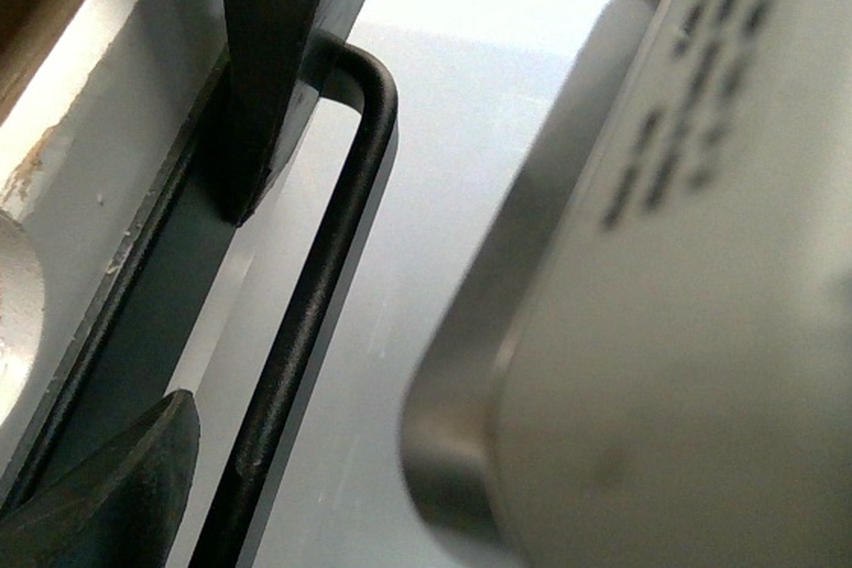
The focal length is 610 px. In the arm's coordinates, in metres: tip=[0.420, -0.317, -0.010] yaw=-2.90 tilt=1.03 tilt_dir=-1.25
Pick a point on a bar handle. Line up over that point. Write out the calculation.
Bar handle: at (315, 302)
Going straight down, the gripper lands at: (427, 409)
Offset right in the image ≈ -0.017 m
Offset up in the image ≈ 0.014 m
Image right, in the arm's axes = (cos(yaw), sin(yaw)) = (cos(-2.90), sin(-2.90)) = (-0.971, -0.239)
Image up, in the arm's axes = (-sin(yaw), cos(yaw)) = (0.239, -0.971)
Move = offset right × image right + offset up × image up = -0.017 × (-0.971, -0.239) + 0.014 × (0.239, -0.971) = (0.020, -0.010) m
New position = tip + move = (0.420, -0.317) + (0.020, -0.010) = (0.440, -0.327) m
Length of the move = √(0.020² + (-0.010)²) = 0.022 m
Lined up already (within 0.02 m)? 0.022 ≥ 0.02, so no
